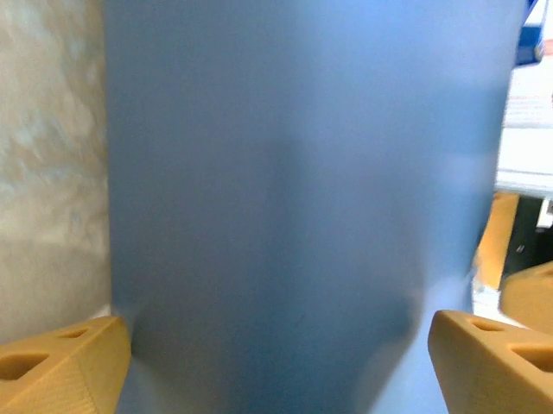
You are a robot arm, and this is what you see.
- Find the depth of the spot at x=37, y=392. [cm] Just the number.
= 6.1
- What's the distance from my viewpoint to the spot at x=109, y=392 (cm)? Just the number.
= 8.5
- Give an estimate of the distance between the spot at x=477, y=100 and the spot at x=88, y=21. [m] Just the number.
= 0.116
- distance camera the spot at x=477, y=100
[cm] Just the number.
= 10.7
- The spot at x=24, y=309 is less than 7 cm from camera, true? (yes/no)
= no
